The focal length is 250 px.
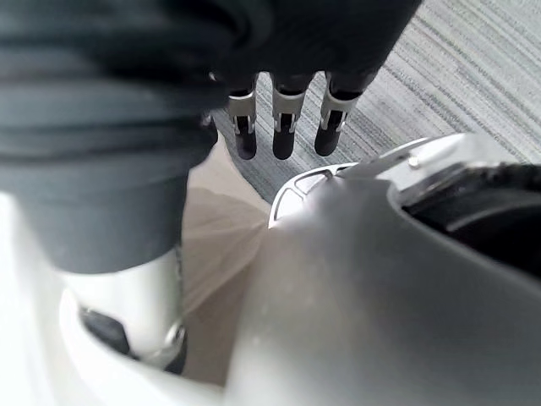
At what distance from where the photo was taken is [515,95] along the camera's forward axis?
1.630 ft

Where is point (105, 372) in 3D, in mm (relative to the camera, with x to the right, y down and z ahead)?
(-39, 39, 62)

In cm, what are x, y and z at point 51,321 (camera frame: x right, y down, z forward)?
(-8.3, 4.3, 9.9)

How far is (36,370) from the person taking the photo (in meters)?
0.090

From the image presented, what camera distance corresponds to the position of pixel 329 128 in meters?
0.157

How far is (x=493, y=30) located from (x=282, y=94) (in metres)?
0.645

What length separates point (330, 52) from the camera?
71 mm

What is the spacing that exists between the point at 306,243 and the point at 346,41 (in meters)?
0.080

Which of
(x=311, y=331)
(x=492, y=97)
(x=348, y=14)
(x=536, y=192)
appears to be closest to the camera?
(x=348, y=14)

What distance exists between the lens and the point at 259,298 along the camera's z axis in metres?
0.106

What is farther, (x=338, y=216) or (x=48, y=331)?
(x=338, y=216)

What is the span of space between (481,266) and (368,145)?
55.3 cm

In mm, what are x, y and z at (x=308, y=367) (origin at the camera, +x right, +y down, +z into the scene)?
(13, 45, 75)

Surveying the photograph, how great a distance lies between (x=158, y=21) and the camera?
1.61 inches

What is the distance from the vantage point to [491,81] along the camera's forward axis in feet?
1.663

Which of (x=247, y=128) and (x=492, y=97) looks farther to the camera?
(x=492, y=97)

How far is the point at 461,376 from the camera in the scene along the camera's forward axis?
0.192ft

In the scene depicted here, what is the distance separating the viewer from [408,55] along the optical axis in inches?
21.40

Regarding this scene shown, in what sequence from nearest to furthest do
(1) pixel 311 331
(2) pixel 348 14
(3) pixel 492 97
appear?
(2) pixel 348 14
(1) pixel 311 331
(3) pixel 492 97

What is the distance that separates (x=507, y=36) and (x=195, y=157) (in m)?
0.747

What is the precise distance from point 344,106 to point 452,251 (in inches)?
3.53

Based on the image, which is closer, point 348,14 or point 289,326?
point 348,14

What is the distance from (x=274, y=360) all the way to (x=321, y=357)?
1.5 centimetres
